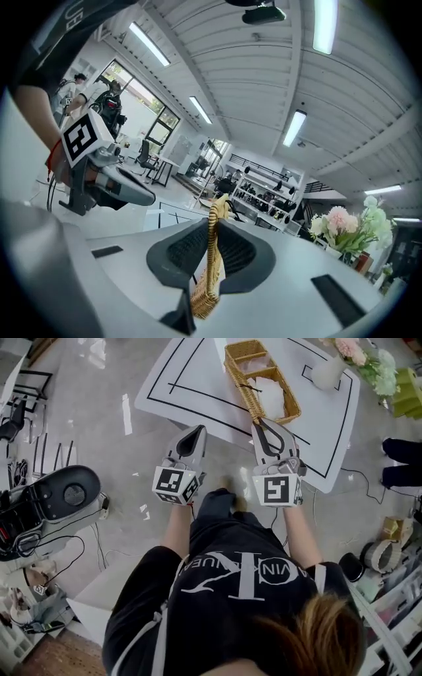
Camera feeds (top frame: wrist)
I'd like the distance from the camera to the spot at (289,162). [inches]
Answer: Roughly 126.2 inches.
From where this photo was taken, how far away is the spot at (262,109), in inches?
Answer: I'd estimate 79.7 inches.
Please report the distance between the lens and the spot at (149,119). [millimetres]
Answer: It's 3227 millimetres away.
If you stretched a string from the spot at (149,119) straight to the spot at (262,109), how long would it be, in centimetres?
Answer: approx 387.5 centimetres
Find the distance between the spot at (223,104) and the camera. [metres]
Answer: 2.570 metres or so.
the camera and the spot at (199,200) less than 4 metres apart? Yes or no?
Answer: yes
